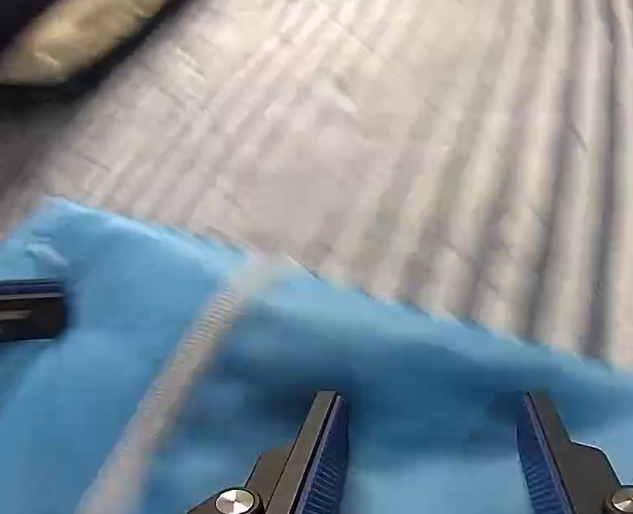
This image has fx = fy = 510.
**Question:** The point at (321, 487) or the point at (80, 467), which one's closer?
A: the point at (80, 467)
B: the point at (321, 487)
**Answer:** B

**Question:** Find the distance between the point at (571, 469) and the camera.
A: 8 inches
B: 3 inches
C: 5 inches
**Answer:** B

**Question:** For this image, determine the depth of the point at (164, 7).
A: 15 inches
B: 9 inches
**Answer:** A

